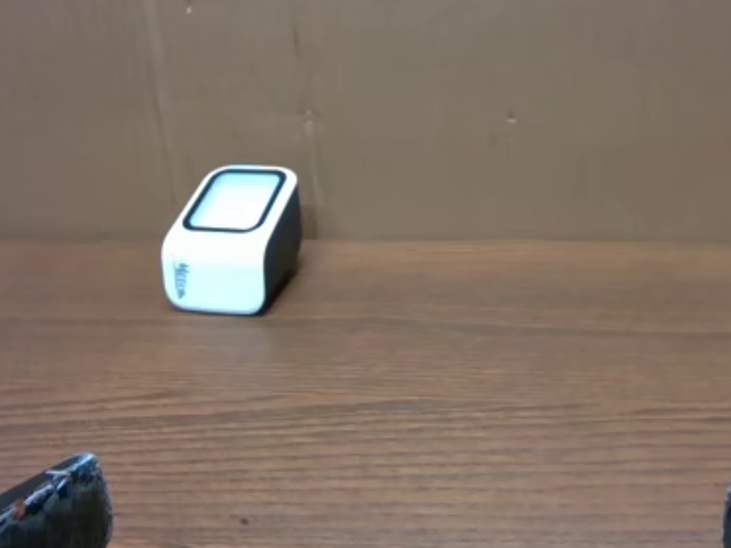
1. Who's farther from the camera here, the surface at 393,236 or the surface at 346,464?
the surface at 393,236
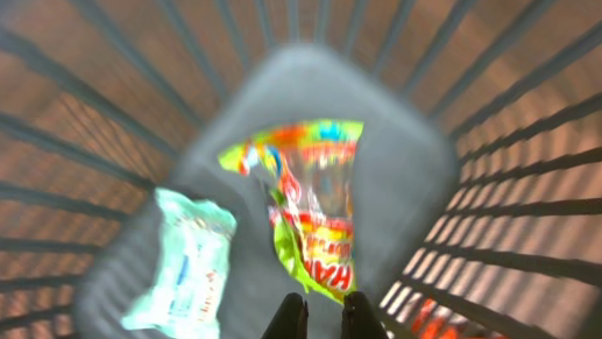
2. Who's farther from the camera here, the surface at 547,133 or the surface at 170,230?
the surface at 170,230
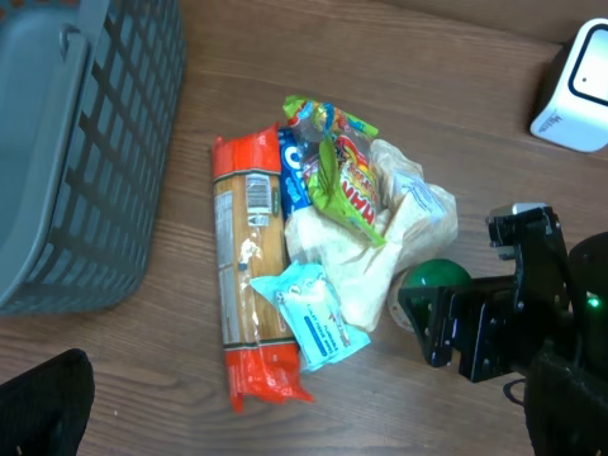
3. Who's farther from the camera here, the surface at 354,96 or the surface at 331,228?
the surface at 354,96
